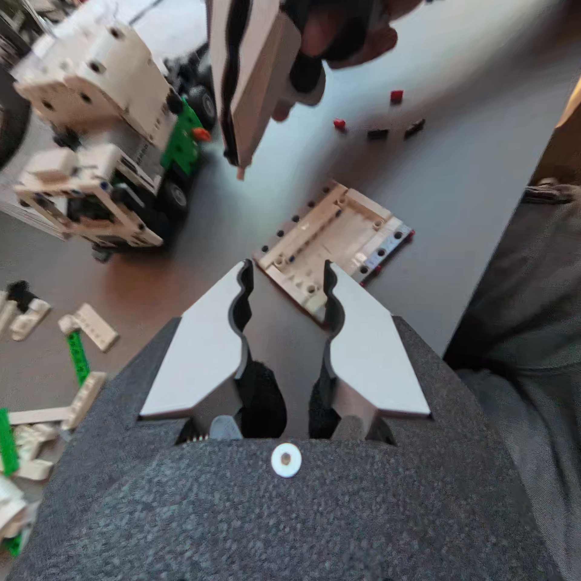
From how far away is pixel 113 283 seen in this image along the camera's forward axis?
210mm

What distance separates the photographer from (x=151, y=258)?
0.690 ft

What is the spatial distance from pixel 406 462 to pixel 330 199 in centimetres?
16.6

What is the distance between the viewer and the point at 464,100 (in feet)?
0.621

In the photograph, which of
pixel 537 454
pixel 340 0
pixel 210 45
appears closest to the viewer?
pixel 340 0

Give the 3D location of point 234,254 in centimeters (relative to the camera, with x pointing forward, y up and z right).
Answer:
(19.1, 2.8, -4.4)

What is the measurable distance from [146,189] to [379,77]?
0.222 metres

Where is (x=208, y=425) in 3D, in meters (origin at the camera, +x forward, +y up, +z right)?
(0.066, -0.036, -0.022)

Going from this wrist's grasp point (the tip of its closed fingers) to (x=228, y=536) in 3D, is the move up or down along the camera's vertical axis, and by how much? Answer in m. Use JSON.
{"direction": "down", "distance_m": 0.055}

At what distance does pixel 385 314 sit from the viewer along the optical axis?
0.313 feet

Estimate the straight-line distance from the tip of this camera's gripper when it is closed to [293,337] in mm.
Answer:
45

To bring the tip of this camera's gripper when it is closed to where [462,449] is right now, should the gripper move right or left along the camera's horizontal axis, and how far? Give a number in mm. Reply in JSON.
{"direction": "right", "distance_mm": 39}

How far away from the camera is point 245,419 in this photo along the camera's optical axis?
0.485 ft

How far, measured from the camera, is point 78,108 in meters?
0.156

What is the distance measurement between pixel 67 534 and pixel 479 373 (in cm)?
34.4

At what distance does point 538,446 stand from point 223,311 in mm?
301

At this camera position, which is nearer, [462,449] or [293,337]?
[462,449]

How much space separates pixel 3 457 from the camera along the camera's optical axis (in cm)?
16.4

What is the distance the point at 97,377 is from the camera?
17.4cm

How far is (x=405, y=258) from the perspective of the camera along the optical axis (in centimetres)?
16.0

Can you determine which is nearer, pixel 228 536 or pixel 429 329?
pixel 228 536

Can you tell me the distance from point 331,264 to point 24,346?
0.268 m

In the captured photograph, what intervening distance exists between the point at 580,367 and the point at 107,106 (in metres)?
0.419

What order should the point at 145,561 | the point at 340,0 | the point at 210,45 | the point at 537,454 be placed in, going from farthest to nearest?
the point at 537,454
the point at 210,45
the point at 340,0
the point at 145,561

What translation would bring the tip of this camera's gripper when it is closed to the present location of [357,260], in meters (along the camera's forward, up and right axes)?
(0.008, 0.005, 0.044)

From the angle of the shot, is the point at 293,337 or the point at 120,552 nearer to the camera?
the point at 120,552

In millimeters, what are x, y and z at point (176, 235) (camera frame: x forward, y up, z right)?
(212, 48, -99)
